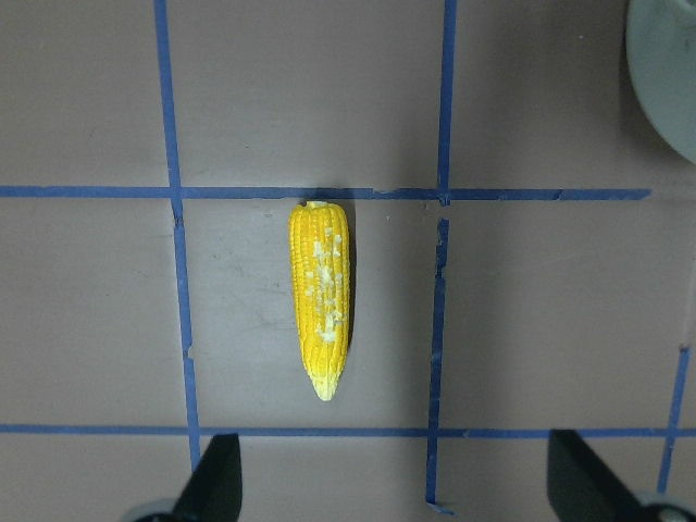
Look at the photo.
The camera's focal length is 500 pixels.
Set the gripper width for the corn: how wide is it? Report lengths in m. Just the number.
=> 0.046
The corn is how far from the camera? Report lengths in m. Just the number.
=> 0.407
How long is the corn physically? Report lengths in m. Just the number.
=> 0.184
